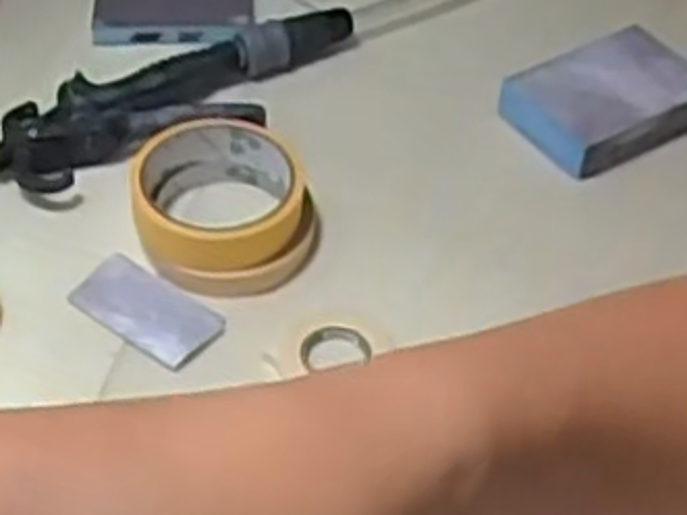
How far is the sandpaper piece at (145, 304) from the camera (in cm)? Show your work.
Edge pixels: (91, 272), (205, 348)
Physical span: about 7.0 cm
Apparent span = sqrt((205 - 91)^2 + (348 - 272)^2) = 137 px
Focal length: about 1220 px
Depth = focal length * physical span / apparent span = 1220 * 7.0 / 137 = 62.3 cm
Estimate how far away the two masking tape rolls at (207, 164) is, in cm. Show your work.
Edge pixels: (130, 207), (316, 207)
Physical span: about 9.5 cm
Apparent span = 316 - 130 = 186 px
Depth = focal length * physical span / apparent span = 1220 * 9.5 / 186 = 62.3 cm
